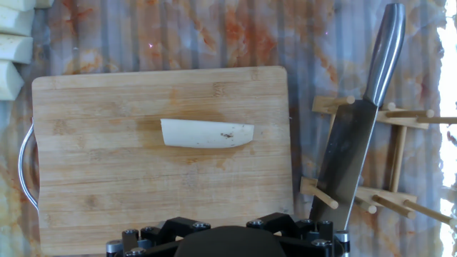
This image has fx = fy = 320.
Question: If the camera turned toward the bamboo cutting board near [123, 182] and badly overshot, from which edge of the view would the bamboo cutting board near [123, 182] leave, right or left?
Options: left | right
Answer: right

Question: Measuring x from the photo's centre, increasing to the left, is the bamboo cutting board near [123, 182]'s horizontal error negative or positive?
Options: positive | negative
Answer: positive

